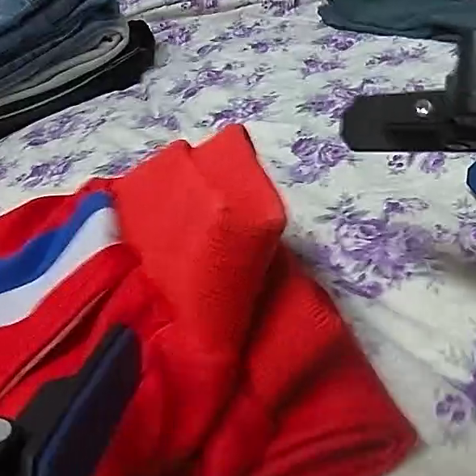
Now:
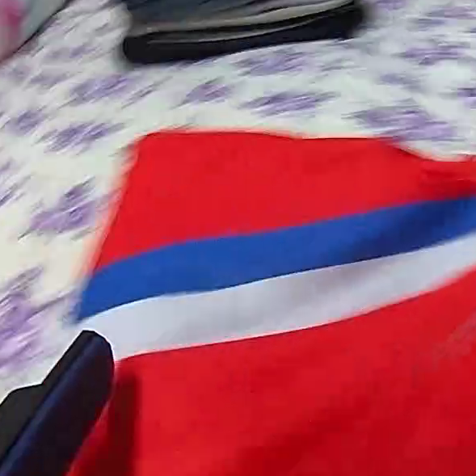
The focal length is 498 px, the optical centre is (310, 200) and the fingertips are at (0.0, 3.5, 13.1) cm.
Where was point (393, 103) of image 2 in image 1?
[143, 146]
